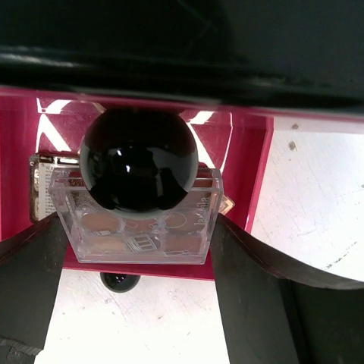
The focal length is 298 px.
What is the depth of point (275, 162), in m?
0.236
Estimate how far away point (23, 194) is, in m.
0.208
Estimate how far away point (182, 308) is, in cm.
25.6
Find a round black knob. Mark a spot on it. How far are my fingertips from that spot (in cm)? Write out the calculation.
Where the fingertips would meet: at (139, 219), depth ≈ 14.9 cm
Round black knob: at (138, 159), depth ≈ 6.8 cm
Forward = object depth - fingertip depth = 6.8 - 14.9 = -8.1 cm
Right of the fingertips ≈ 0.3 cm
Down from the fingertips ≈ -2.3 cm
Total distance = sqrt(forward^2 + right^2 + down^2) = sqrt((-8.1)^2 + 0.3^2 + (-2.3)^2) = 8.4 cm
